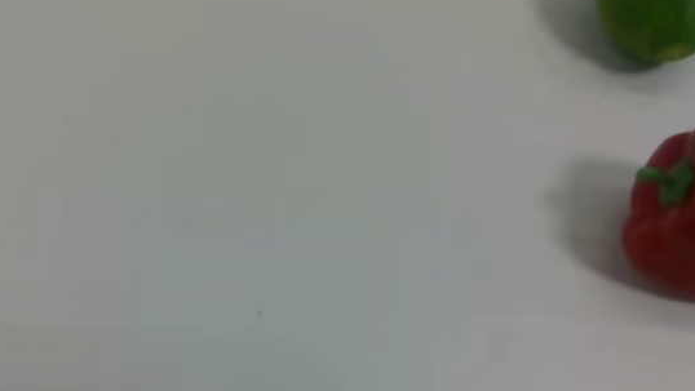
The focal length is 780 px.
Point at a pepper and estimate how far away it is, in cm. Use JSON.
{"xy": [667, 214], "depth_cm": 37.4}
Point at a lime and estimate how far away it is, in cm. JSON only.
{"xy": [647, 4], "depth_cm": 42.6}
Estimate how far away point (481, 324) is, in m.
0.390
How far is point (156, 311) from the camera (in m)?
0.389
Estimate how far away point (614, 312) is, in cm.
39.6
